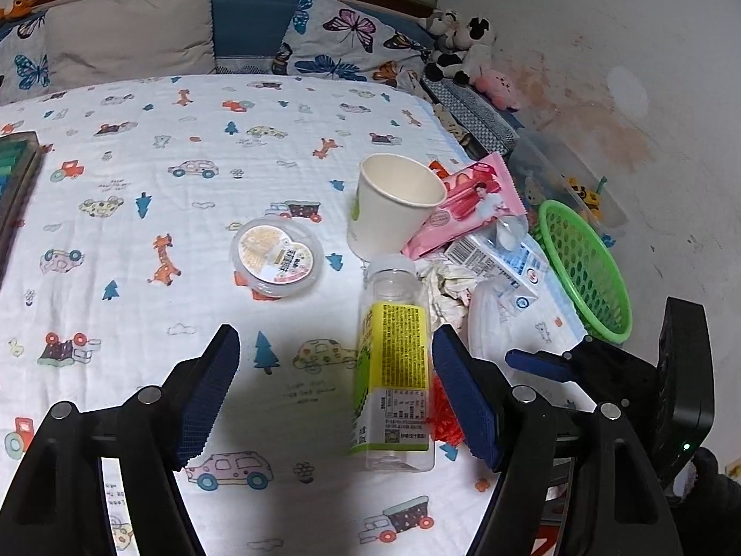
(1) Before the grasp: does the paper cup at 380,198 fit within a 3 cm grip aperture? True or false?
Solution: False
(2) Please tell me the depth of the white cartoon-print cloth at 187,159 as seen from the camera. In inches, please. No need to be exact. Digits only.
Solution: 13
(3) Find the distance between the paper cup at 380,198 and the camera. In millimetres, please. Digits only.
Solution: 244
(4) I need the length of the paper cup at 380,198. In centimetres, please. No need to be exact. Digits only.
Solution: 10
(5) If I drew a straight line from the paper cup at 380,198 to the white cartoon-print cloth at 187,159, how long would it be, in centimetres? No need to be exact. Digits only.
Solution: 22
